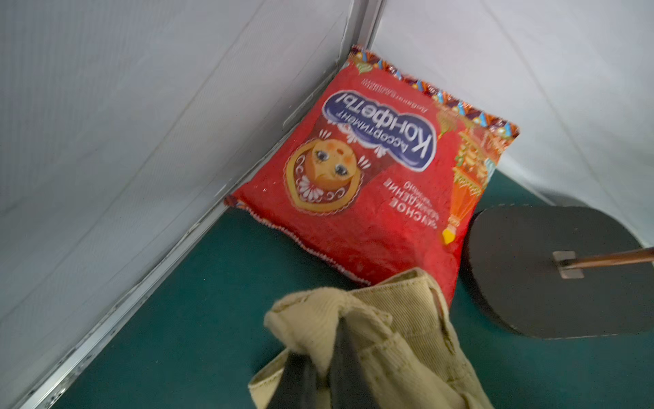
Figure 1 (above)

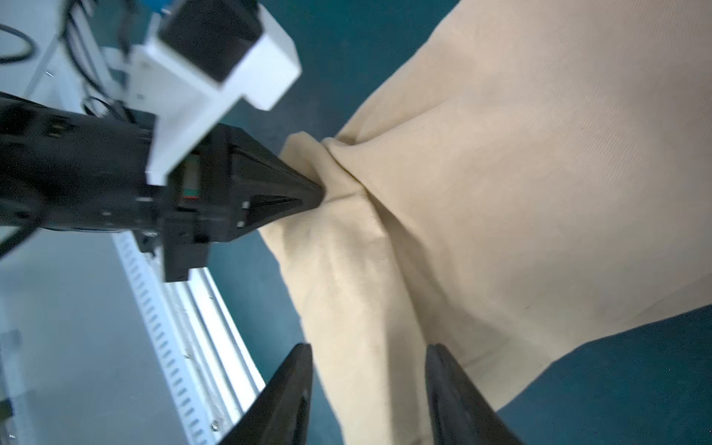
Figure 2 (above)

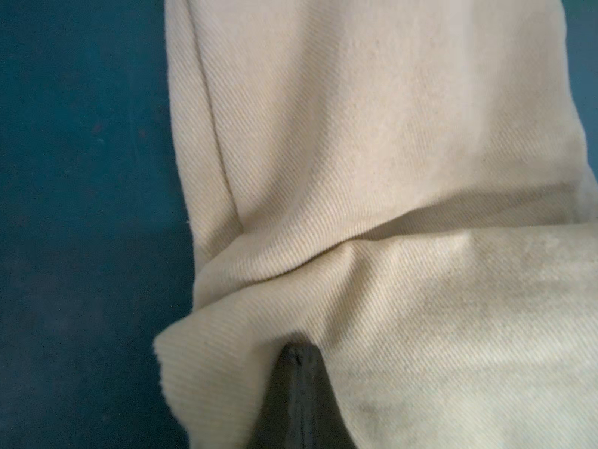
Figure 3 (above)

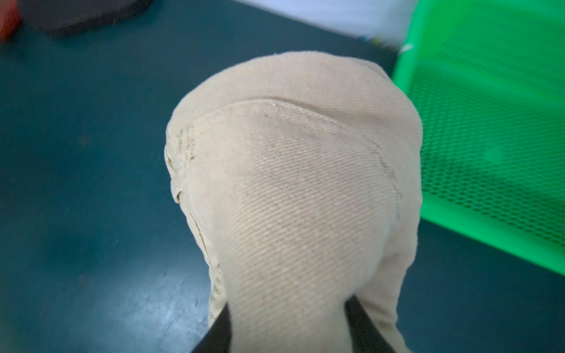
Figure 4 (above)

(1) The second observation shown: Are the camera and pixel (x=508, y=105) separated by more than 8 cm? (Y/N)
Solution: Y
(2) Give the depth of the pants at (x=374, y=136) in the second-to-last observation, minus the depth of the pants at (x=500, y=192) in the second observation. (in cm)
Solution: -7.1 cm
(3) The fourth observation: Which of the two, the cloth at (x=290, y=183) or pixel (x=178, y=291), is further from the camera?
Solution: pixel (x=178, y=291)
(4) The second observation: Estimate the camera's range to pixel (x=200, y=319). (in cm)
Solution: 29.1 cm
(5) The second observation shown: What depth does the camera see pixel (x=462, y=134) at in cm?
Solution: 16.1 cm
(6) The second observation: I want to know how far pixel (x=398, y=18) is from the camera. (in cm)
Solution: 21.2 cm
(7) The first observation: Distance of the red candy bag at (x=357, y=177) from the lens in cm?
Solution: 20.4 cm
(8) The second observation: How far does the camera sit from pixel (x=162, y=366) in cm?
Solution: 31.1 cm
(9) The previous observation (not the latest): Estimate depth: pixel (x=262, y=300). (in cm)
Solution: 8.4 cm
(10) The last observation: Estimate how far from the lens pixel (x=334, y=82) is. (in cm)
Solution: 8.9 cm
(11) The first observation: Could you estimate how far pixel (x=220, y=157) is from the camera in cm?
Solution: 21.6 cm
